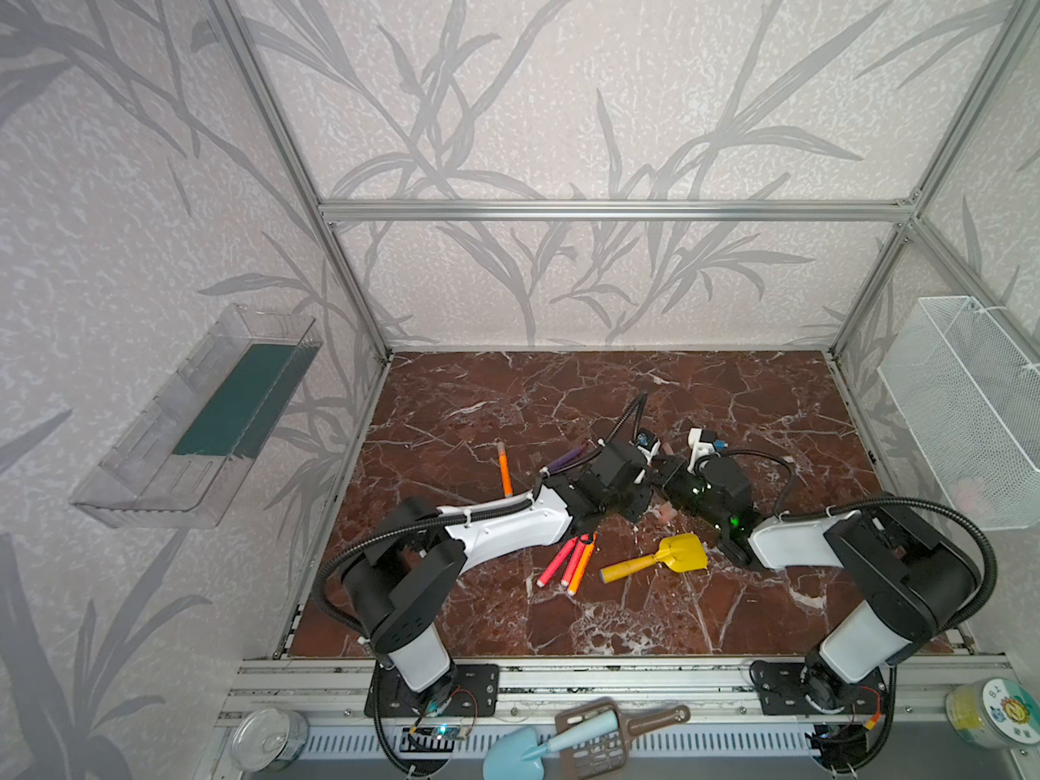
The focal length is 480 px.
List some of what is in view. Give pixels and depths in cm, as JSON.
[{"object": "yellow toy shovel", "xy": [683, 552], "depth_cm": 89.0}, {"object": "brown toy rake sieve", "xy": [571, 715], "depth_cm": 72.9}, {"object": "small circuit board", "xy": [449, 731], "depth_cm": 71.7}]
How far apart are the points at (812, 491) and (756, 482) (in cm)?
11.1
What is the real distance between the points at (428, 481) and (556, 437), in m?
0.284
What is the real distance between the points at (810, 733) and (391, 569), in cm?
67.5
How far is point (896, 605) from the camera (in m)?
0.471
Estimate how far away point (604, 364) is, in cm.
120.5
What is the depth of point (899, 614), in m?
0.472
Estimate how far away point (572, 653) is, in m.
0.792
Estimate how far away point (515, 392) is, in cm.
115.5
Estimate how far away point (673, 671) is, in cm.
78.4
